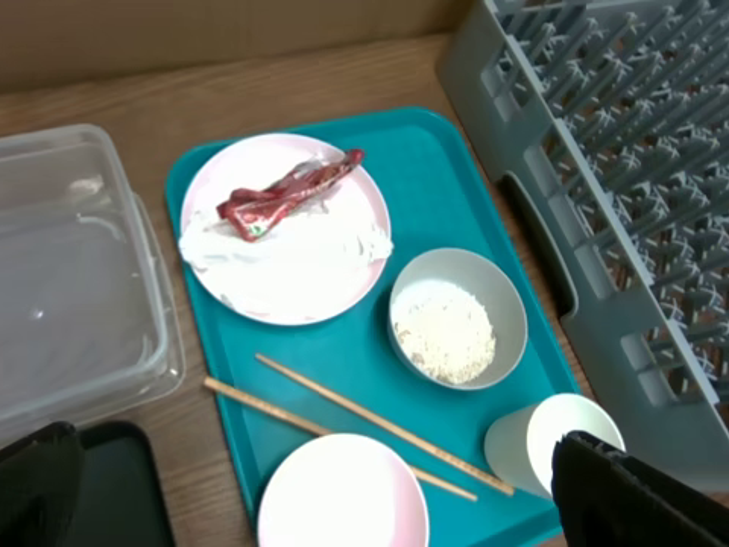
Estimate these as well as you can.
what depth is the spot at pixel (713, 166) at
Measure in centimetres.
59.8 cm
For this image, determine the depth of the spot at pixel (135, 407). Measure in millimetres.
373 mm
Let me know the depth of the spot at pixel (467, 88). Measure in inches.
21.0 in
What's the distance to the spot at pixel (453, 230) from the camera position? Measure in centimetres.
49.9 cm
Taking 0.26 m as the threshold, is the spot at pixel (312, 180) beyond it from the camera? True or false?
true
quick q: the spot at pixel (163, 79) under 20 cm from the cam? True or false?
false
